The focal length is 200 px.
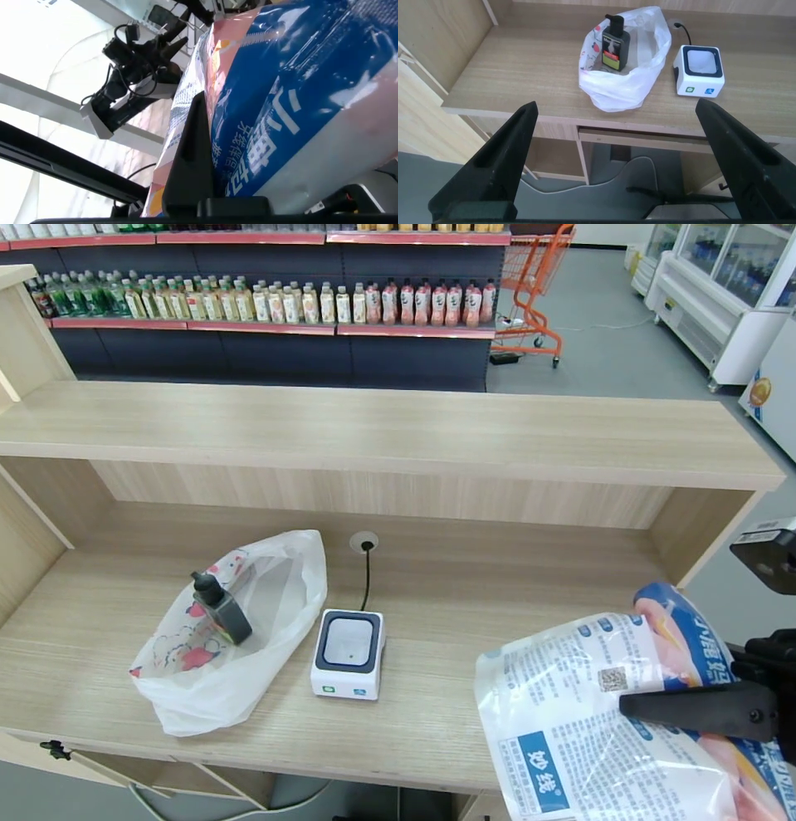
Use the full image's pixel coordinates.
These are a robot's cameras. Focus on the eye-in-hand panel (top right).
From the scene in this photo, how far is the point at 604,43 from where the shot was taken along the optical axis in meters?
0.490

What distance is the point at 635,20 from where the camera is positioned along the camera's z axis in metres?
0.585

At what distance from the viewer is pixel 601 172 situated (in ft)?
3.601

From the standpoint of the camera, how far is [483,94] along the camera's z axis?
0.490 meters

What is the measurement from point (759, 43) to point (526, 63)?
68.6 centimetres

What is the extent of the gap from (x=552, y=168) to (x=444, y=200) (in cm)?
96.7

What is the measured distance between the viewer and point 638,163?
1119 mm

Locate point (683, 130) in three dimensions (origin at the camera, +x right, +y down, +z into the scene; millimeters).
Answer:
(193, 35, 453)

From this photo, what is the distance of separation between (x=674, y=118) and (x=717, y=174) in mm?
454

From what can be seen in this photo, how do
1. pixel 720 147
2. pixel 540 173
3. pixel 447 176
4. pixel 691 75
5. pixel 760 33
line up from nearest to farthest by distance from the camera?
1. pixel 720 147
2. pixel 691 75
3. pixel 760 33
4. pixel 540 173
5. pixel 447 176

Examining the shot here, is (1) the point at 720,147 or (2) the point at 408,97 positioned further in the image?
(2) the point at 408,97

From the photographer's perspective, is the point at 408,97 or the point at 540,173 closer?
the point at 408,97

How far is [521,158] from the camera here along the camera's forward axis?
101 millimetres

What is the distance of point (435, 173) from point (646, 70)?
1.325m

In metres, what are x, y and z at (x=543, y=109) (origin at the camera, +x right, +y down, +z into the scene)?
(-0.122, -0.013, 0.466)

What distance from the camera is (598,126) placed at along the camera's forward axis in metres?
0.465

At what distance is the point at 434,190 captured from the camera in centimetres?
109.8

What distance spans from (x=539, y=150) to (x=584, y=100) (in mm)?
640

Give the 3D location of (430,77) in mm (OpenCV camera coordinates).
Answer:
(-391, -89, 474)

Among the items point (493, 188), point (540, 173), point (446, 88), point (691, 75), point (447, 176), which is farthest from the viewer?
point (447, 176)

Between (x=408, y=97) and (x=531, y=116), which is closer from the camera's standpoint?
(x=531, y=116)

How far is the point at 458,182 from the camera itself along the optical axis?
72 millimetres
